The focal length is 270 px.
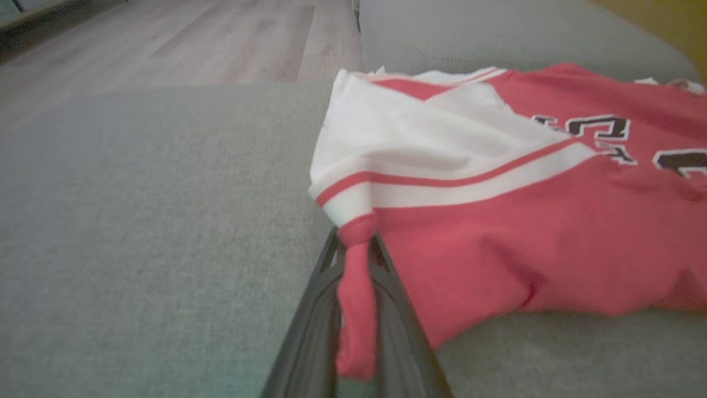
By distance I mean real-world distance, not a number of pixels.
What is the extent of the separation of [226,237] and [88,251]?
0.07m

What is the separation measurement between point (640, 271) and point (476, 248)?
0.06 metres

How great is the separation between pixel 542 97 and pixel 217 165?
0.785 feet

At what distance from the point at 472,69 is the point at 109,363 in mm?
486

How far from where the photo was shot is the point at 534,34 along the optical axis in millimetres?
419

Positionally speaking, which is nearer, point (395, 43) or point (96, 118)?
point (96, 118)

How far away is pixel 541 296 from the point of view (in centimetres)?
8.9

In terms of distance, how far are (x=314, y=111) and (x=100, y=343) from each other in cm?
18.1

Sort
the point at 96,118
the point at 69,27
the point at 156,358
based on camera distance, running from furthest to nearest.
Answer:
the point at 69,27 > the point at 96,118 > the point at 156,358

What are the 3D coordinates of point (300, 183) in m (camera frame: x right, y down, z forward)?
(-0.029, -0.015, 0.149)

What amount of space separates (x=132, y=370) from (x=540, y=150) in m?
0.19

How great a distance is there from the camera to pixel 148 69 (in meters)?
1.11

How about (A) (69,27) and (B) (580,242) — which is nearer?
(B) (580,242)

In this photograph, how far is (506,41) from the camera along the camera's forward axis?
16.10 inches

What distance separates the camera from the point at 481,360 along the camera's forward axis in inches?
3.64

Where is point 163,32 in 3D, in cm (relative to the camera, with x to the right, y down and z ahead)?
(-103.6, -97.2, 142.0)

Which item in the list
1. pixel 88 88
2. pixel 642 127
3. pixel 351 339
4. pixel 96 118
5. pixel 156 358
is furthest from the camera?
pixel 88 88

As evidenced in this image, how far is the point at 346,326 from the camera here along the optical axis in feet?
0.23

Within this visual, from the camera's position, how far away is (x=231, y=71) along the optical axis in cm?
111.1

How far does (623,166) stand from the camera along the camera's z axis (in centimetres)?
14.0

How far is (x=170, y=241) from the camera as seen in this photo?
0.12 m

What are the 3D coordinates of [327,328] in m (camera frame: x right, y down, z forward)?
(-0.006, 0.029, 0.067)

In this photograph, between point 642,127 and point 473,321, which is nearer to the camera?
point 473,321
